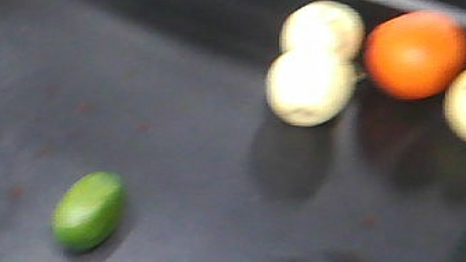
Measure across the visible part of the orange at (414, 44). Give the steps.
Actual span ~ 9.1 cm
Edges: (404, 14), (431, 95)
Apparent span = sqrt((431 - 404)**2 + (95 - 14)**2) = 85 px
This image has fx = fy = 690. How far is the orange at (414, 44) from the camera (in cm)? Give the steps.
Distance from the camera = focal length * actual span / apparent span = 690 * 9.1 / 85 = 73.9 cm
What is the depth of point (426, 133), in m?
0.730
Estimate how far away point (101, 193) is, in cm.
60.7
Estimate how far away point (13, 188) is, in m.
0.671
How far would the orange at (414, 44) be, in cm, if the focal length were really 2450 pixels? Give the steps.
Distance from the camera = focal length * actual span / apparent span = 2450 * 9.1 / 85 = 262.3 cm
